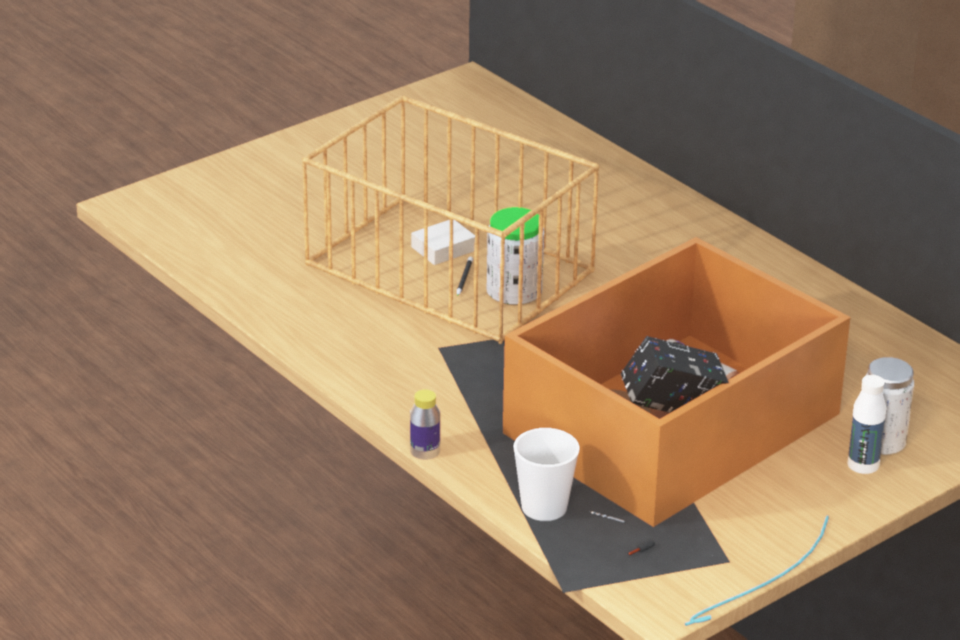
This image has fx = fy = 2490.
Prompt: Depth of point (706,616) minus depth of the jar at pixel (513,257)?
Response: -0.58 m

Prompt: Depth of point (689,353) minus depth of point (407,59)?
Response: -3.01 m

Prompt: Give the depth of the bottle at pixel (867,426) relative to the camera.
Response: 3.51 m

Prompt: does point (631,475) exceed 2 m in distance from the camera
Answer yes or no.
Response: yes

